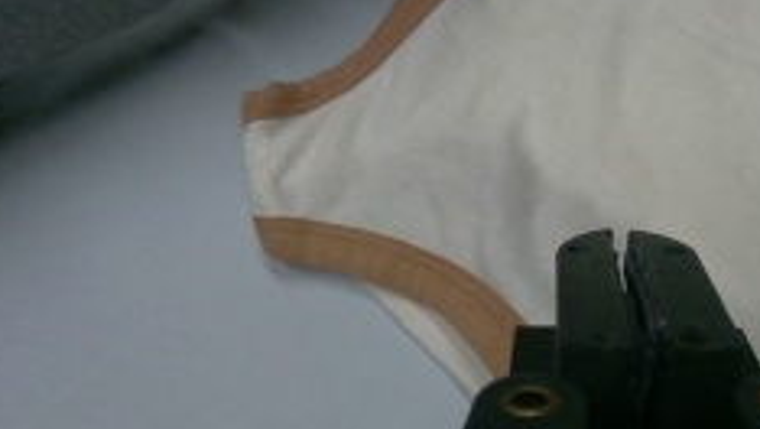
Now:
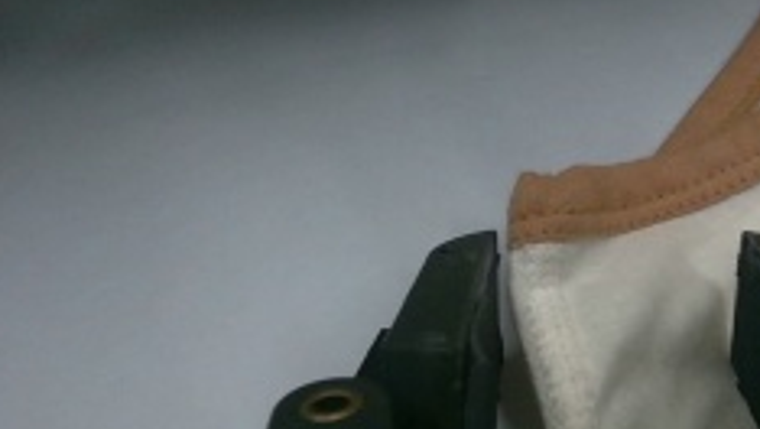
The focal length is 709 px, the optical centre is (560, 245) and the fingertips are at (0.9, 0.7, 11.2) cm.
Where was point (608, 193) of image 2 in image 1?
[298, 92]
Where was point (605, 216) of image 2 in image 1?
[297, 103]
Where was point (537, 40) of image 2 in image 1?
[280, 25]
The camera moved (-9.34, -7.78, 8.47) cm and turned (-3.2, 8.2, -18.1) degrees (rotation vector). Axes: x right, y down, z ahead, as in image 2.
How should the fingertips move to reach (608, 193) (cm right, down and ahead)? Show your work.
Match in image 1: (298, 92)
Lens distortion: small
With the camera's turn undone = (298, 92) rotated by (3.2, -8.2, 18.1) degrees = (245, -57)
Disparity in x = 245 - 608 = -363 px
Pixels from centre = 245 - 560 = -315 px
Depth = (focal length * move right - pixels from centre * move ahead) / disparity = (709 * (-9.34) - (-315) * 8.47) / (-363) = (-6622.06 - (-2668.05)) / (-363) = -3954.01 / (-363) = 10.9 cm
Right of the camera = (x - centre x) * depth / focal length = (608 - 560) * 10.9 / 709 = 0.7 cm
Down from the camera = (y - centre y) * depth / focal length = (193 - 245) * 10.9 / 709 = -0.8 cm
Offset = (right, down, depth) - fingertips = (0.7, -0.8, 10.9) - (0.9, 0.7, 11.2) = (-0.2, -1.5, -0.3) cm
Between the fingers? maybe
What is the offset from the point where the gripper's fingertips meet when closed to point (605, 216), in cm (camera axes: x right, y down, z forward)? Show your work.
Match in image 1: (297, 103)
Lens distortion: small
With the camera's turn undone = (297, 103) rotated by (3.2, -8.2, 18.1) degrees = (241, -46)
Disparity in x = 241 - 605 = -364 px
Pixels from centre = 241 - 560 = -319 px
Depth = (focal length * move right - pixels from centre * move ahead) / disparity = (709 * (-9.34) - (-319) * 8.47) / (-364) = (-6622.06 - (-2701.93)) / (-364) = -3920.13 / (-364) = 10.8 cm
Right of the camera = (x - centre x) * depth / focal length = (605 - 560) * 10.8 / 709 = 0.7 cm
Down from the camera = (y - centre y) * depth / focal length = (216 - 245) * 10.8 / 709 = -0.4 cm
Offset = (right, down, depth) - fingertips = (0.7, -0.4, 10.8) - (0.9, 0.7, 11.2) = (-0.2, -1.1, -0.4) cm
Between the fingers? maybe
